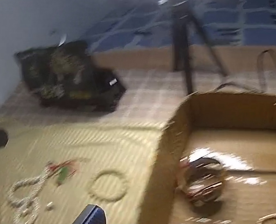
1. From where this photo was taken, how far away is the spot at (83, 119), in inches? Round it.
19 in
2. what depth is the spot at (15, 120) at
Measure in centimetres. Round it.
58 cm
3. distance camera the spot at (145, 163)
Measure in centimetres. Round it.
36 cm
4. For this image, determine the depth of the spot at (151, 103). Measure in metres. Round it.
0.47 m
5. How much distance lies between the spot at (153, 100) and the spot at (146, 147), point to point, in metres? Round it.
0.12 m
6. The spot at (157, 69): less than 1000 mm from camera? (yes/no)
yes
